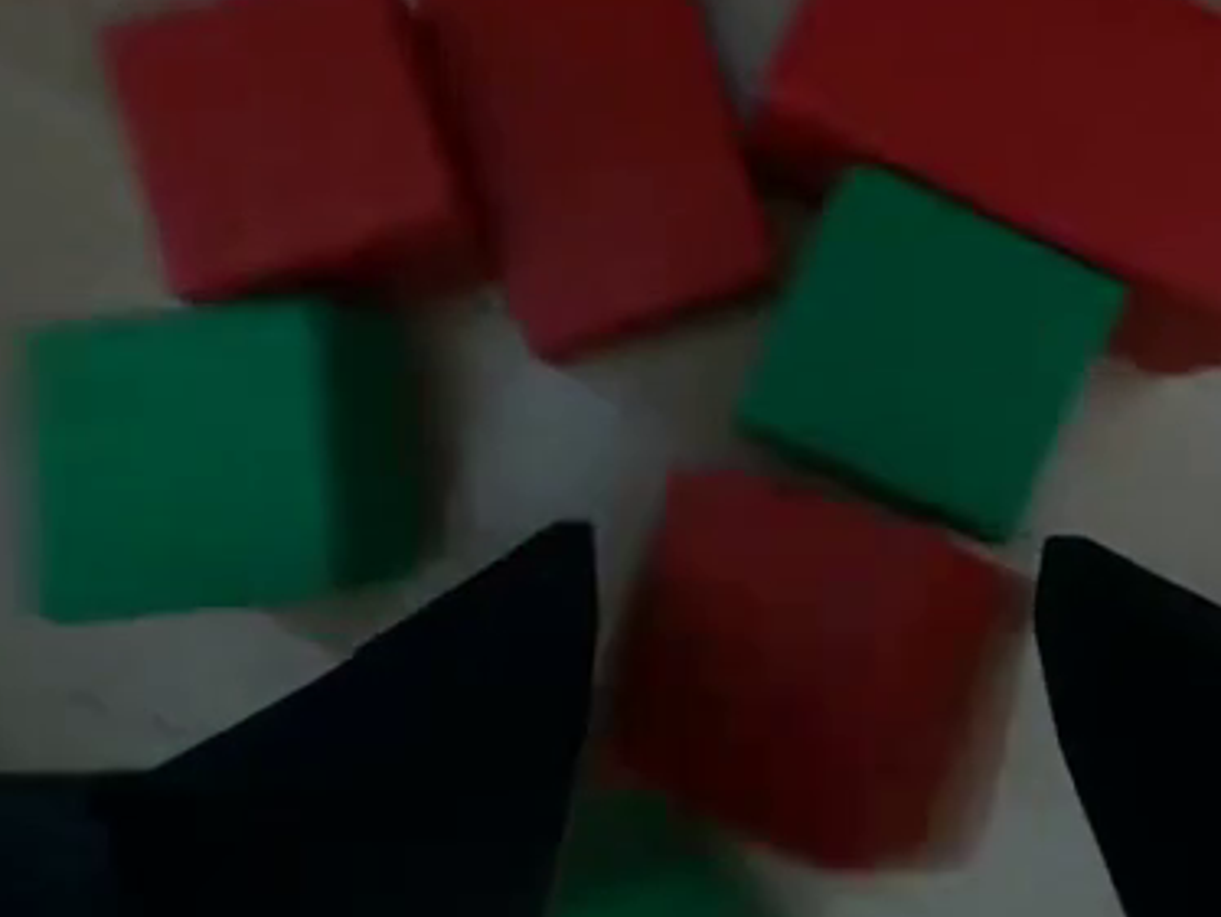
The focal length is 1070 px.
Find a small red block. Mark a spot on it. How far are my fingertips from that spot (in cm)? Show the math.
Where the fingertips would meet: at (829, 570), depth ≈ 10.9 cm
Small red block: at (817, 631), depth ≈ 10.0 cm
Ahead = object depth − fingertip depth = 10.0 − 10.9 = -0.9 cm
Right of the fingertips ≈ -0.2 cm
Down from the fingertips ≈ 0.4 cm
Distance = √(ahead² + right² + down²) = √((-0.9)² + (-0.2)² + 0.4²) = 1.0 cm
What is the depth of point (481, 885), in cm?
7.2
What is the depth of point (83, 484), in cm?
10.6
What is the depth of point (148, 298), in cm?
13.5
